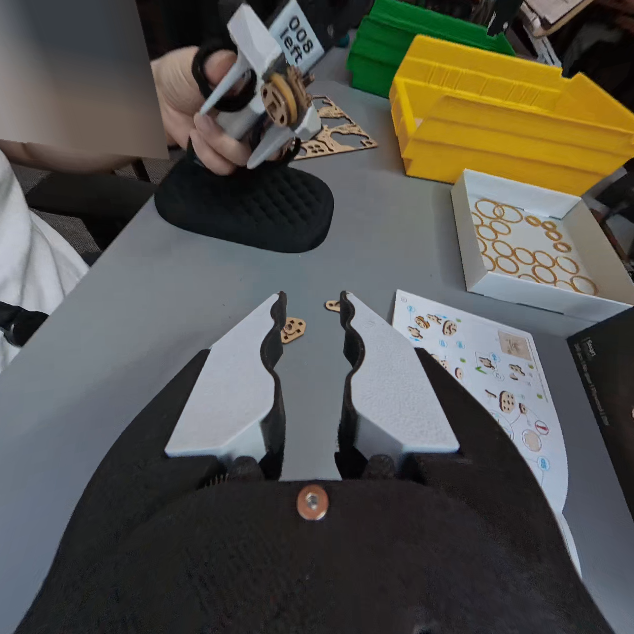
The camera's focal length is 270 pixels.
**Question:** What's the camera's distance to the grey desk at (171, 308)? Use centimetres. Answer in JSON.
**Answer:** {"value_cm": 22.4}

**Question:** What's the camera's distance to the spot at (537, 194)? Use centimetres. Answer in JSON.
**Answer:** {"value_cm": 36.2}

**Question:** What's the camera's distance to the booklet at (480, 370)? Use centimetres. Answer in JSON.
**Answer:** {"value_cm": 22.8}

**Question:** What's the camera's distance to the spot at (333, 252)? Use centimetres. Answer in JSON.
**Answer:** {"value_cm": 28.6}

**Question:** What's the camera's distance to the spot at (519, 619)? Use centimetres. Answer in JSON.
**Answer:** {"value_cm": 3.8}

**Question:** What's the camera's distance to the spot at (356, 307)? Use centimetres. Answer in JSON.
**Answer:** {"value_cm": 11.7}

